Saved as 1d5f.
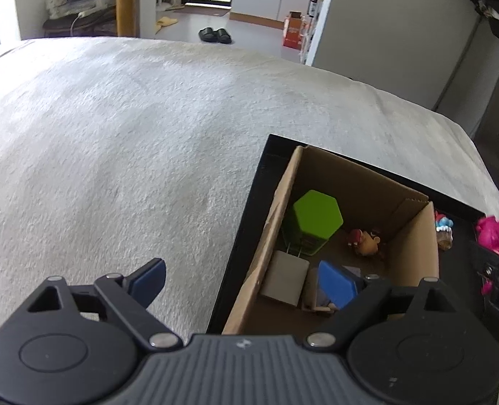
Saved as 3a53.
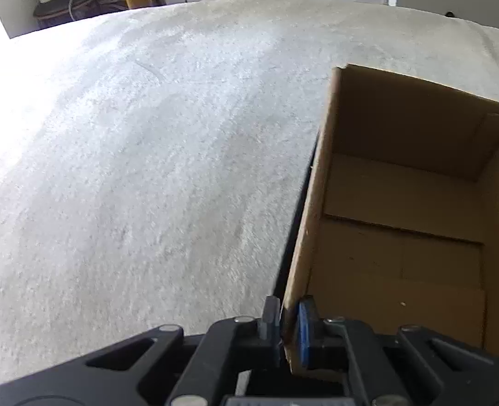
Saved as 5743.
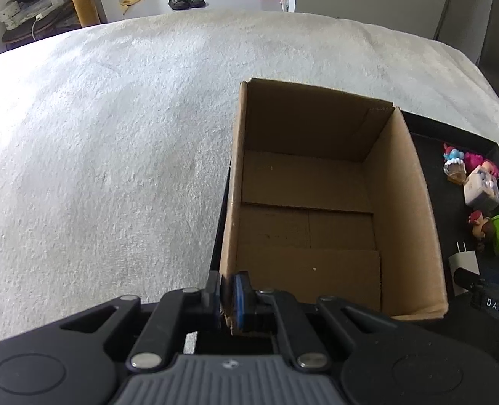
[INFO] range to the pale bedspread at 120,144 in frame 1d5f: 34.6 cm
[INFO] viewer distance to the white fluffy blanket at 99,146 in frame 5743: 33.5 cm
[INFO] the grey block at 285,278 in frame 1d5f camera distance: 23.9 cm
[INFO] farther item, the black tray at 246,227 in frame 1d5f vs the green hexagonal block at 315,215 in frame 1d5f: the black tray
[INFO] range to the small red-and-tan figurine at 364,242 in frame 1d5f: 26.7 cm
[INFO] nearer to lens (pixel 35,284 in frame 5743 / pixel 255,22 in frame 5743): pixel 35,284 in frame 5743
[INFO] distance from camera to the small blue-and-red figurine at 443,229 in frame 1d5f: 31.8 cm
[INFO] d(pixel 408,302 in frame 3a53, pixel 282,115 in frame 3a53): 24.4 cm
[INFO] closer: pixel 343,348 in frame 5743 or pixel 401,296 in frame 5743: pixel 343,348 in frame 5743
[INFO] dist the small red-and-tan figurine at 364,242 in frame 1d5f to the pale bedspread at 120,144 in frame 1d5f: 34.0 cm
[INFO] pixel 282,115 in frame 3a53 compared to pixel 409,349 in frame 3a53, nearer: pixel 409,349 in frame 3a53
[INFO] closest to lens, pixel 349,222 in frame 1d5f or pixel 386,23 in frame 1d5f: pixel 349,222 in frame 1d5f
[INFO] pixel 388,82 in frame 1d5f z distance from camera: 139.7 cm
